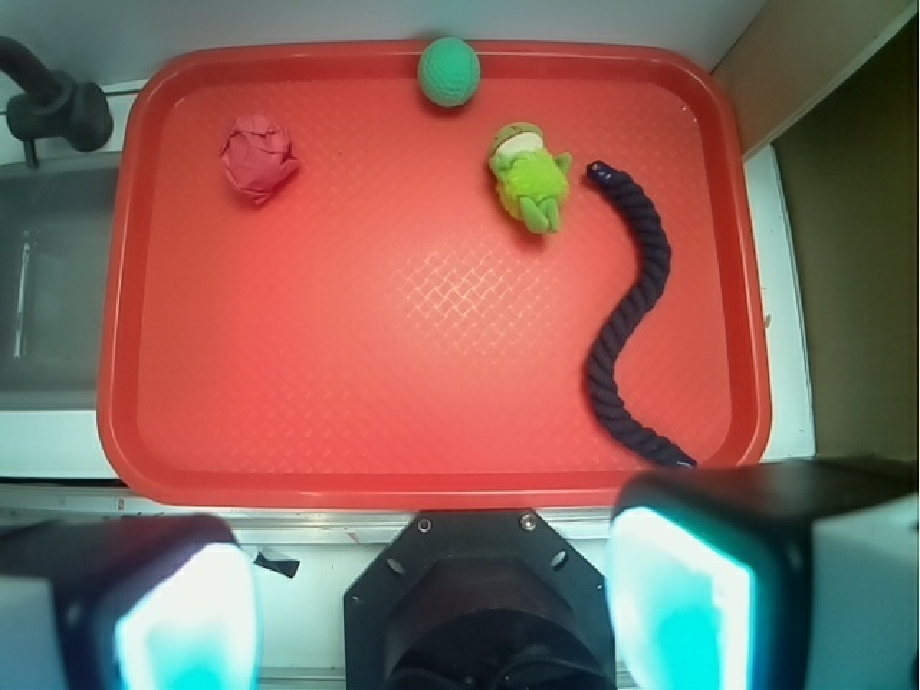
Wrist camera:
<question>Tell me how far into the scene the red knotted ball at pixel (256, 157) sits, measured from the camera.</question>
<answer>27.6 centimetres</answer>
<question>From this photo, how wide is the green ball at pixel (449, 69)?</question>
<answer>4.0 centimetres</answer>
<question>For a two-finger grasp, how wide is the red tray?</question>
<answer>25.8 centimetres</answer>
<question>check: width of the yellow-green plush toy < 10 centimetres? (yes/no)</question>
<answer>yes</answer>
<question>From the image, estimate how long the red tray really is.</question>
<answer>41.2 centimetres</answer>
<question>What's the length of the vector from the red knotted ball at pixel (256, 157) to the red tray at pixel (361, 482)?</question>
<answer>20.3 centimetres</answer>
